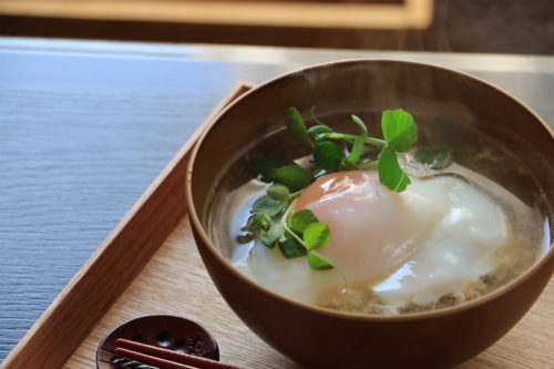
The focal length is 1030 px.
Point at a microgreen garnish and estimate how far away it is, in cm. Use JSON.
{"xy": [326, 161], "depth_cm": 33.1}
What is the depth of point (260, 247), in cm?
31.3
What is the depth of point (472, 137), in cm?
34.6
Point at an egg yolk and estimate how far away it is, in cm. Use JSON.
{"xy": [362, 223], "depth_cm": 31.0}
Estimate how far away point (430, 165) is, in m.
0.34
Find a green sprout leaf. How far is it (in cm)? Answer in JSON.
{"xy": [358, 141], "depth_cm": 32.8}
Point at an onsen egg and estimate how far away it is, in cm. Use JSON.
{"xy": [392, 239], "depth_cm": 31.0}
